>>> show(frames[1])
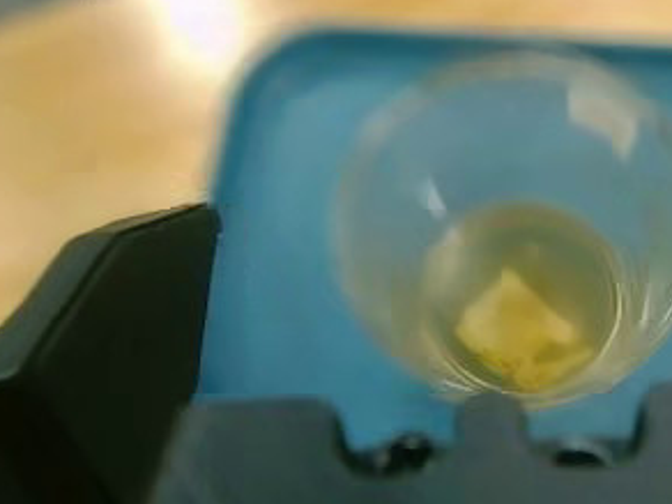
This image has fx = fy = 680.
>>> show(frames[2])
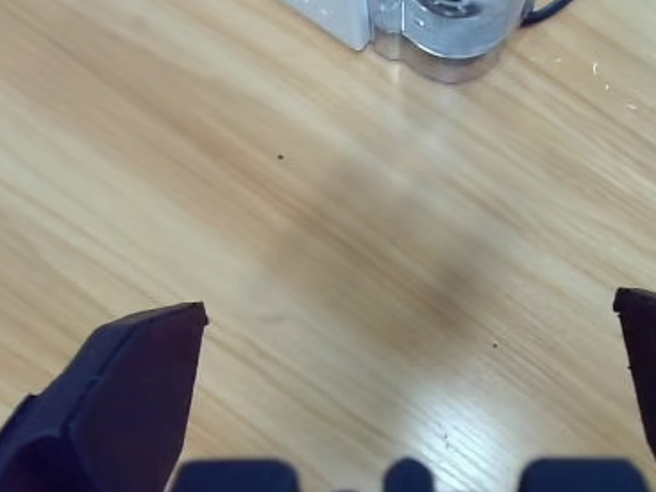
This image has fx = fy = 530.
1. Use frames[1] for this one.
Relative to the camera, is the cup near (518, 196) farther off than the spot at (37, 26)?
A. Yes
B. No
B. No
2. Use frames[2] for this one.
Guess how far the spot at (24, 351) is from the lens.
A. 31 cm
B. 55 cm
A. 31 cm
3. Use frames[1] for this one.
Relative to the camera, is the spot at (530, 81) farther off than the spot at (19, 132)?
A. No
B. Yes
A. No
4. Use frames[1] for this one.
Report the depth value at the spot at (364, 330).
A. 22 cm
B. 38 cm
A. 22 cm
